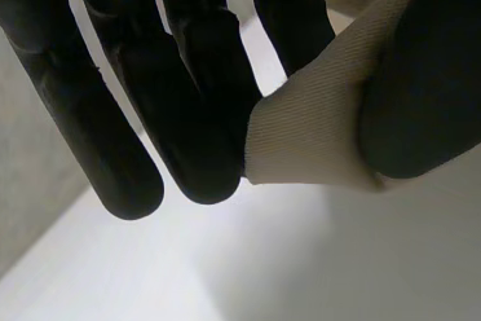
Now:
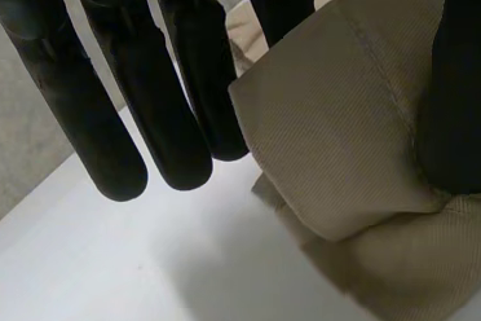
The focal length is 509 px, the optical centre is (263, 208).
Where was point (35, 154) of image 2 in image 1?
[58, 185]
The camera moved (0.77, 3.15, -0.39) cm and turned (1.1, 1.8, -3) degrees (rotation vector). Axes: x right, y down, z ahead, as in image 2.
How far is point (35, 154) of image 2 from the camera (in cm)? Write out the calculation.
Match in image 1: (58, 185)
Lens distortion: small
Corrected for the turn = (58, 185) rotated by (-1.1, -1.8, 3) degrees = (41, 183)
Shift in y = 183 - 154 = 29 px
Pixels from centre = 183 - 208 = -25 px
Depth = (focal length * move down - pixels from centre * move ahead) / shift = (509 * 3.15 - (-25) * (-0.39)) / 29 = (1603.35 - 9.75) / 29 = 1593.6 / 29 = 55.0 cm
